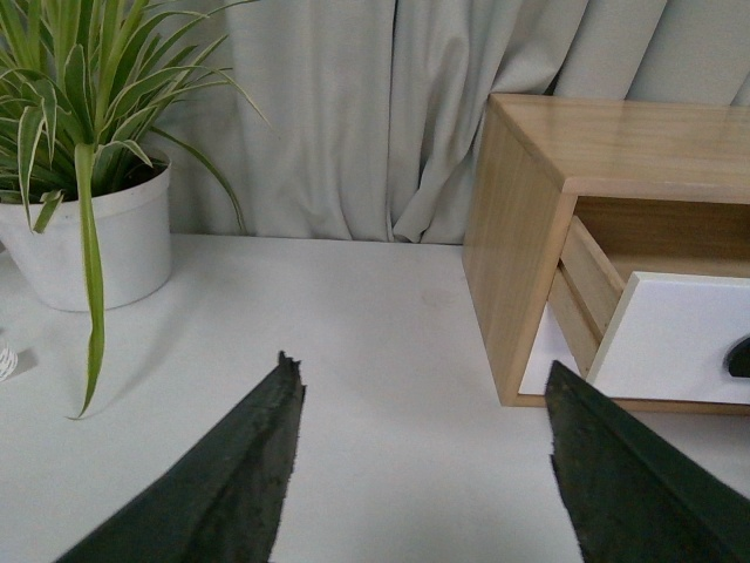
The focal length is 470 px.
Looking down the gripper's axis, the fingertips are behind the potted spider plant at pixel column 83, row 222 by 247 millimeters.
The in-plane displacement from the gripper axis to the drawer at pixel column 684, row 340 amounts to 149 millimeters to the right and 76 millimeters down.
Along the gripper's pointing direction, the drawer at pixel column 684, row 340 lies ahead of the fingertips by 113 millimeters.
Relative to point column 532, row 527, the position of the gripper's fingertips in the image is higher.
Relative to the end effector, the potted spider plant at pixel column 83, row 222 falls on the left.
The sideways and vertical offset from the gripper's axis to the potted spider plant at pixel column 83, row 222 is 228 millimeters to the left and 65 millimeters down.
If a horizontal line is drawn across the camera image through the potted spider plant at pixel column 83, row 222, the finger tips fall below it.
